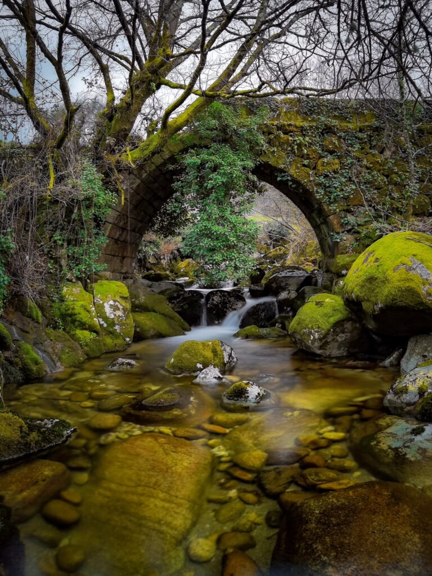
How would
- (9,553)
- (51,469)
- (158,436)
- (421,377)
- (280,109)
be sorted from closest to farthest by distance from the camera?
(9,553)
(51,469)
(158,436)
(421,377)
(280,109)

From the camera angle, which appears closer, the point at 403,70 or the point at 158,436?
the point at 403,70

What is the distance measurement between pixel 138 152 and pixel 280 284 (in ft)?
18.3

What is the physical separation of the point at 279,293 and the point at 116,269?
4775 mm

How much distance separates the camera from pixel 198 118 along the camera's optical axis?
25.7ft

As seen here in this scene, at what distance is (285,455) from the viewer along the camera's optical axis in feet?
8.21

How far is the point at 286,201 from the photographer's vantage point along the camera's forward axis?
15242mm

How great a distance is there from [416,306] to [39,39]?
7.17 metres

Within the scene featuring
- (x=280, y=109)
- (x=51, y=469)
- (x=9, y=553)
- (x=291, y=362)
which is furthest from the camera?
(x=280, y=109)

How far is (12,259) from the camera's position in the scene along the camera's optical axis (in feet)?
16.1

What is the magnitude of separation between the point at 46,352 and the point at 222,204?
4.72 m

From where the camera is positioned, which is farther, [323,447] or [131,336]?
[131,336]

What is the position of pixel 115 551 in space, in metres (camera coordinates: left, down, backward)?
(0.50, 1.31, -1.67)

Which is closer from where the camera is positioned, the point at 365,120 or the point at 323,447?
the point at 323,447

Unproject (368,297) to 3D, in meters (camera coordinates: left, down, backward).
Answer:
(-2.09, 0.13, -4.59)

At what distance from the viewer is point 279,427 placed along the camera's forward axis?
3002 mm

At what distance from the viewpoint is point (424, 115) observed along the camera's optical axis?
7.80m

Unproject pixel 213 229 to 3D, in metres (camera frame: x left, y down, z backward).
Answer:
(0.06, -1.27, -7.32)

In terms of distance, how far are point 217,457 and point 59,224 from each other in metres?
5.32

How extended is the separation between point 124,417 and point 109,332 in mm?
3350

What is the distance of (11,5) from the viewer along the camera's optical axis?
5.09 metres

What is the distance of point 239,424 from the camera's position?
310cm

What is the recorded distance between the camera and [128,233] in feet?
30.2
